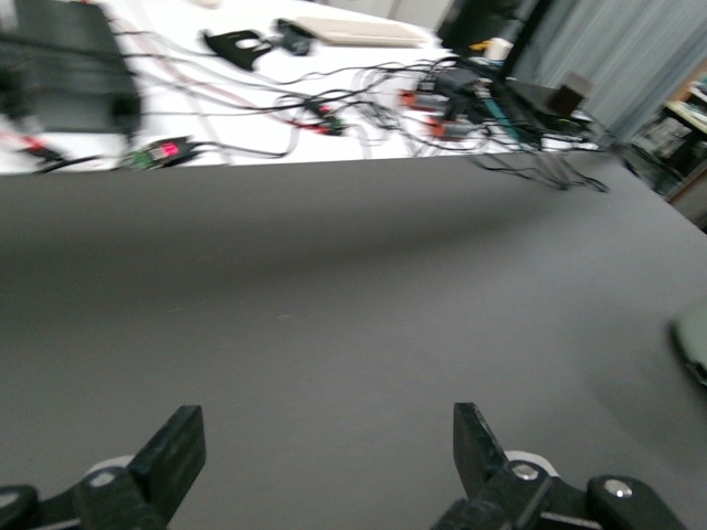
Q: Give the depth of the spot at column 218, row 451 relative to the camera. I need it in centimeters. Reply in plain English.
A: The distance between the lens and the spot at column 218, row 451 is 34.1 cm.
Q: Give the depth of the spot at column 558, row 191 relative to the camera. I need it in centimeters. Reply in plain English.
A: The distance between the lens and the spot at column 558, row 191 is 93.0 cm.
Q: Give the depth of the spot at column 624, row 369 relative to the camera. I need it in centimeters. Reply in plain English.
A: The distance between the lens and the spot at column 624, row 369 is 60.5 cm.
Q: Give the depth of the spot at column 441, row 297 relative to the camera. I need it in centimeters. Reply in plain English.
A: The distance between the lens and the spot at column 441, row 297 is 56.2 cm.
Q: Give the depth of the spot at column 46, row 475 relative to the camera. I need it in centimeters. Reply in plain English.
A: The distance between the lens and the spot at column 46, row 475 is 29.2 cm.
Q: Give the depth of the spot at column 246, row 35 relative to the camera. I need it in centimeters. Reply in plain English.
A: The distance between the lens and the spot at column 246, row 35 is 86.9 cm.
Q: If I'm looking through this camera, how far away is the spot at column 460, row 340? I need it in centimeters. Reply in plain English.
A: The photo places the spot at column 460, row 340 at a depth of 52.2 cm.
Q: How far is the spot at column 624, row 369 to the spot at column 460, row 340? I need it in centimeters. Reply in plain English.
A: Straight-line distance, the spot at column 624, row 369 to the spot at column 460, row 340: 27.4 cm.
